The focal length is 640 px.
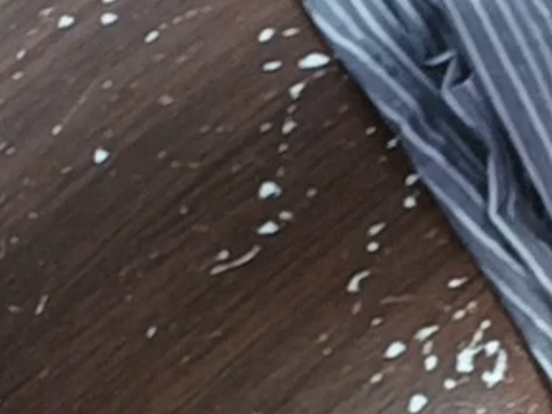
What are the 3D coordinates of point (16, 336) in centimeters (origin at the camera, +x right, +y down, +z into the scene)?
(-6.0, 2.8, 13.8)

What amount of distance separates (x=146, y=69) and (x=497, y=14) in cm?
9.0

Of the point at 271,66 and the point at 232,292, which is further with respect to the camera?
the point at 271,66

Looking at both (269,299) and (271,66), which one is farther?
(271,66)

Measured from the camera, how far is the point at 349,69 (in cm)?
16.7

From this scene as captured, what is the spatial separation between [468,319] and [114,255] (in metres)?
0.085

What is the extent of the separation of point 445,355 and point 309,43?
0.293ft

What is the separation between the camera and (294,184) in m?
0.156

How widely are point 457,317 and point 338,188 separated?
0.138 feet

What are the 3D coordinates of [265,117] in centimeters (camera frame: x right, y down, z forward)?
(-0.3, -2.3, 16.2)

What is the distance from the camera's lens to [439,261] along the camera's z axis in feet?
0.496

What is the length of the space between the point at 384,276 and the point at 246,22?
79 millimetres

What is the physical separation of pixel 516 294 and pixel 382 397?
1.59 inches

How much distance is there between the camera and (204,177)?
0.155 metres

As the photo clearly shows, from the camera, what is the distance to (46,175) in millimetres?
153

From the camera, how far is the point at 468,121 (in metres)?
0.149

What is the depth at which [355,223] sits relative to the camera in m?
0.153

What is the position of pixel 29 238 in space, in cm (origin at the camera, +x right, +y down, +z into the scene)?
(-5.9, 0.7, 14.6)

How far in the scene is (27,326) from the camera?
0.455 ft

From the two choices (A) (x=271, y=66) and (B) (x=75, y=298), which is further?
(A) (x=271, y=66)

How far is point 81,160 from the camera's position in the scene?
15.5 centimetres
